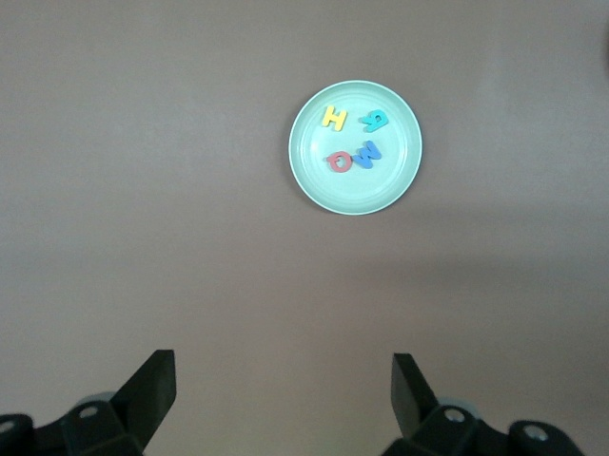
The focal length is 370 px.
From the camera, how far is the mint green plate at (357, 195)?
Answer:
Estimated at 585 millimetres.
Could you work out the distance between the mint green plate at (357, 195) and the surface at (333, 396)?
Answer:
My estimate is 359 millimetres.
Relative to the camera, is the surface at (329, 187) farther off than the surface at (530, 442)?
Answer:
Yes
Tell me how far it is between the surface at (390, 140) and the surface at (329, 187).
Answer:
Roughly 119 millimetres in a straight line.
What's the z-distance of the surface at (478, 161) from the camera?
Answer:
Roughly 576 millimetres.
